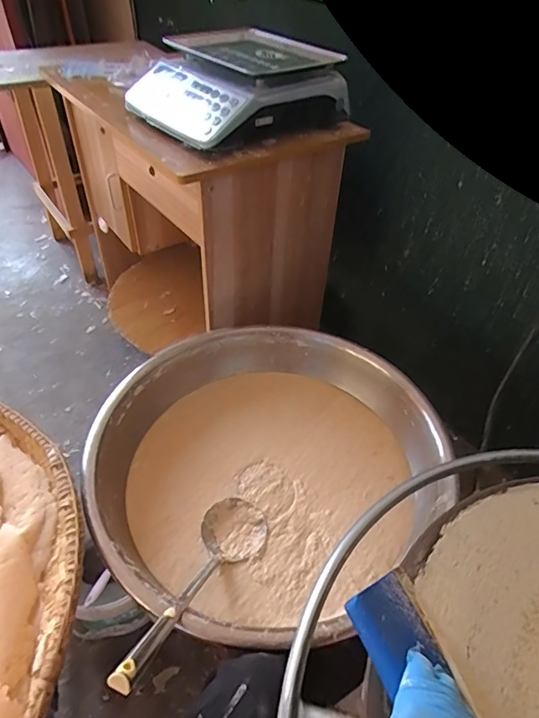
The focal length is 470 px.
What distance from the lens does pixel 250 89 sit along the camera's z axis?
0.802m

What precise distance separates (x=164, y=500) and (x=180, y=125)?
666mm

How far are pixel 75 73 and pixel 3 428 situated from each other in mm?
813

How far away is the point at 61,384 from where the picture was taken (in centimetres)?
143.3

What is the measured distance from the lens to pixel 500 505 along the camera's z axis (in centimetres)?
55.2

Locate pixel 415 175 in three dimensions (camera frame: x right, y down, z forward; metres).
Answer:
(0.333, -0.419, 1.071)

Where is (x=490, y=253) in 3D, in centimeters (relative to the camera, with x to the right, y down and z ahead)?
(48.5, -23.2, 102.9)

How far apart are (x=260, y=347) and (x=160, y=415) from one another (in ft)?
0.829

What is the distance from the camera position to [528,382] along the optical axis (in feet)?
3.571

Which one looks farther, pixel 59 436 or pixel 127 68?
pixel 59 436

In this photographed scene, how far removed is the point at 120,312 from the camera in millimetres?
1383

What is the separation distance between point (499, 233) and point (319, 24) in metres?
0.683

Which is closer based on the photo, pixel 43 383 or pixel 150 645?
pixel 150 645

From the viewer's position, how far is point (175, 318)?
53.97 inches

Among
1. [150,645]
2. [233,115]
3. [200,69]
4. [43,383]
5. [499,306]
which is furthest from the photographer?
[43,383]

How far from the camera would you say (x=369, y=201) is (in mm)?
1229

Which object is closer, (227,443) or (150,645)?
(150,645)

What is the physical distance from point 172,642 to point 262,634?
0.445 m

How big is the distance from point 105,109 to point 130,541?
0.842 metres

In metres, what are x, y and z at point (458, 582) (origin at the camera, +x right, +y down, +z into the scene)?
(0.197, 0.233, 0.490)

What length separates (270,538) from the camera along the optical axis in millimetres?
788

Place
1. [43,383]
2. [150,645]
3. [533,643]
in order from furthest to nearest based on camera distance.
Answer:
[43,383] → [150,645] → [533,643]

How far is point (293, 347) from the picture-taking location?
1012 millimetres
